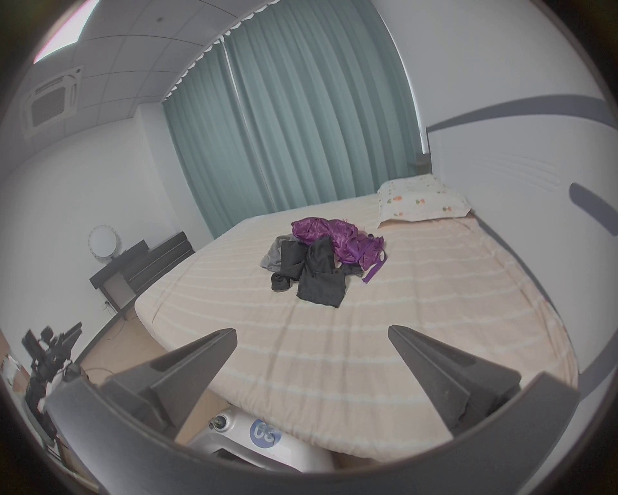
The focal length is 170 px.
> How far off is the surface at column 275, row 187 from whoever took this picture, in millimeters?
approx. 1888 mm
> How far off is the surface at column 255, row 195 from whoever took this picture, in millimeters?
approx. 2049 mm
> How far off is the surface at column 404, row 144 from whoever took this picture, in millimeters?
approx. 1261 mm
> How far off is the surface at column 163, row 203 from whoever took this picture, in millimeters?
approx. 2193 mm
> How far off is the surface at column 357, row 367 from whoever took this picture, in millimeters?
approx. 273 mm
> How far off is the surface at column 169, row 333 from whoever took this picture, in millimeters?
approx. 502 mm
